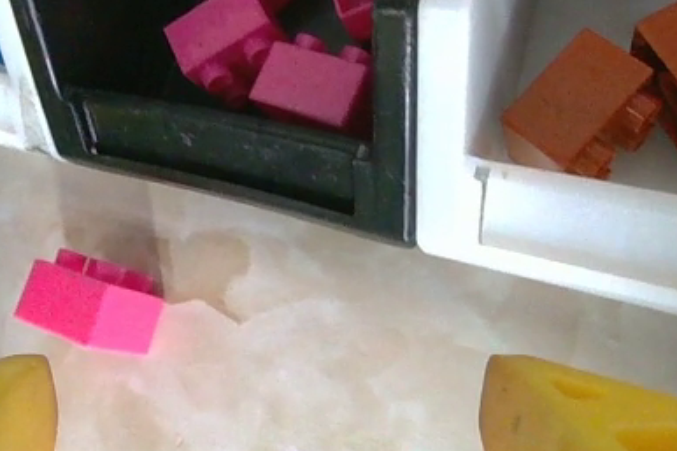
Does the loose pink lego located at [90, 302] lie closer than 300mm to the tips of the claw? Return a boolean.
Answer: true
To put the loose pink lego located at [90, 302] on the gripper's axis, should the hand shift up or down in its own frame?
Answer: down
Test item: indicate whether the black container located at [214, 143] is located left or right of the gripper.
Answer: left
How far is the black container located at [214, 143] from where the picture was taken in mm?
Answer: approximately 192mm
